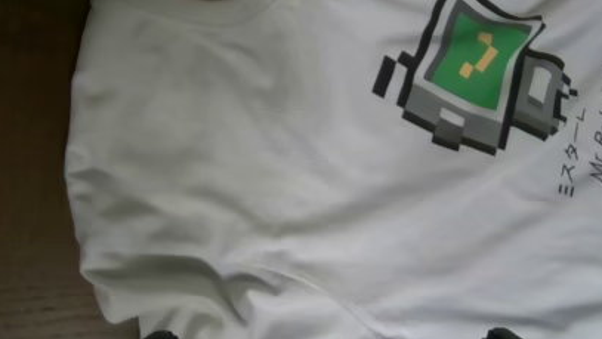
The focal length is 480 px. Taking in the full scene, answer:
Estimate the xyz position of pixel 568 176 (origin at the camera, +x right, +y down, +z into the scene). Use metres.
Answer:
(0.206, 0.006, 0.355)

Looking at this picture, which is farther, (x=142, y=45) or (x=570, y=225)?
(x=570, y=225)

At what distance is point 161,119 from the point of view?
0.849 feet

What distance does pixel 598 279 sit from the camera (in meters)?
0.364

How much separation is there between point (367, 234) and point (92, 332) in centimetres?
16.1

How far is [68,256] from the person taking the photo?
0.795 feet

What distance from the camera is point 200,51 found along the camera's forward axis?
0.874ft

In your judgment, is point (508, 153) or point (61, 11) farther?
point (508, 153)

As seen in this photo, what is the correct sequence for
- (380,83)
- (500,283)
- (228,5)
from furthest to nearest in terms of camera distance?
(500,283) > (380,83) > (228,5)

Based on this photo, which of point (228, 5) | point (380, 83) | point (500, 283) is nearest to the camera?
point (228, 5)

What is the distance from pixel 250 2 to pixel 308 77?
5.3 centimetres

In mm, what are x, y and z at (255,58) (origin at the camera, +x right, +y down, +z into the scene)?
(-25, -63, 276)

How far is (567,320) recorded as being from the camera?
35.2 centimetres

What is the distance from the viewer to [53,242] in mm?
240

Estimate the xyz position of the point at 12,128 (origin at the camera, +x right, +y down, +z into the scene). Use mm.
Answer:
(-136, -19, 236)

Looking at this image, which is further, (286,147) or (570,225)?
(570,225)

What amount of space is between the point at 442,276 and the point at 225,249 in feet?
0.482

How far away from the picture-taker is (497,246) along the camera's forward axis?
330mm

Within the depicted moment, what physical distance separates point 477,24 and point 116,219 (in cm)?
26.2

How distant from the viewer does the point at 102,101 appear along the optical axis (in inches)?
9.82

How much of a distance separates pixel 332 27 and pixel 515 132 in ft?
0.509

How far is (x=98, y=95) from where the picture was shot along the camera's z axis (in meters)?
0.249

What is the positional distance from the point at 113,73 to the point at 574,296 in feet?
1.168
